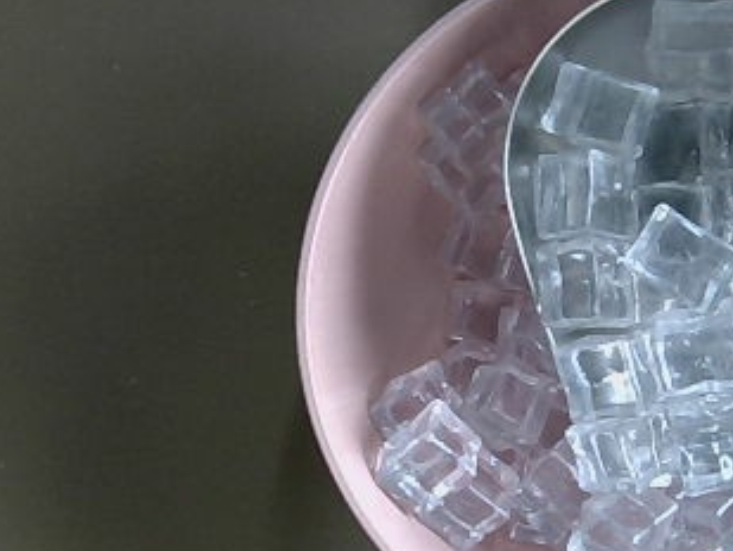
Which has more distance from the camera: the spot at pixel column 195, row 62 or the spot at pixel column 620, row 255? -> the spot at pixel column 195, row 62
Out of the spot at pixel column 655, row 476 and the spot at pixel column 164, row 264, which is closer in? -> the spot at pixel column 655, row 476
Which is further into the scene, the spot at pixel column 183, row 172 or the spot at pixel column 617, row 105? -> the spot at pixel column 183, row 172
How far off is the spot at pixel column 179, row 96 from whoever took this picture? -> 399 mm
